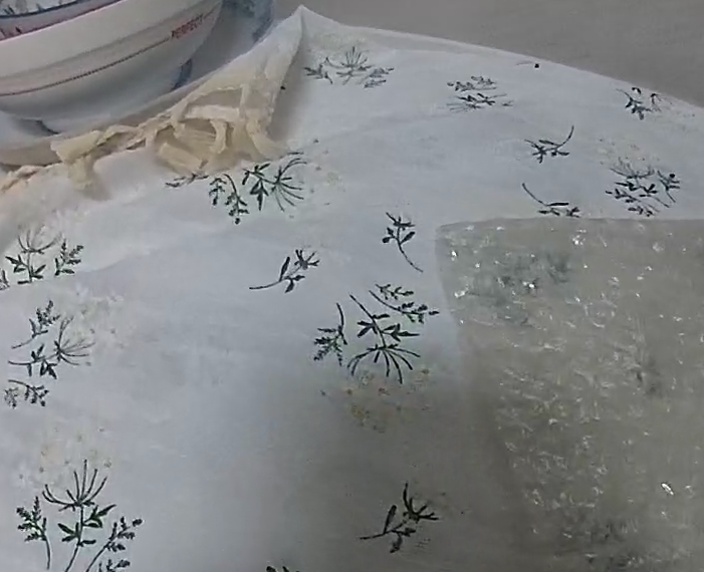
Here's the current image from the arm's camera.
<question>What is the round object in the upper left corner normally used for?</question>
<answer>It looks like a bowl, which is normally used for holding or serving food.</answer>
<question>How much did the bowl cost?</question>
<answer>Can't tell from the photo.</answer>
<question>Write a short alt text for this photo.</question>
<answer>A white cloth printed with dark green sprigs, with a bowl at the upper left and a clear plastic sheet at the right.</answer>
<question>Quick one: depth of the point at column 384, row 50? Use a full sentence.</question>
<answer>The distance from the camera to the point at column 384, row 50 is 35.5 cm.</answer>
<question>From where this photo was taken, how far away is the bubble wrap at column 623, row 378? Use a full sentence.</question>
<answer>Seen from the camera, the bubble wrap at column 623, row 378 lies at a depth of 20.2 cm.</answer>
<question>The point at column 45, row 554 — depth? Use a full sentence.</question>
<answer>In this image, the depth of the point at column 45, row 554 is roughly 16.7 cm.</answer>
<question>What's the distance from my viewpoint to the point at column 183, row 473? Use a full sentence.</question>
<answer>Looking through the camera, the point at column 183, row 473 is about 18.5 cm away.</answer>
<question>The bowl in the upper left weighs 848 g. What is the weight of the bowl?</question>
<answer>The bowl weighs 848 g.</answer>
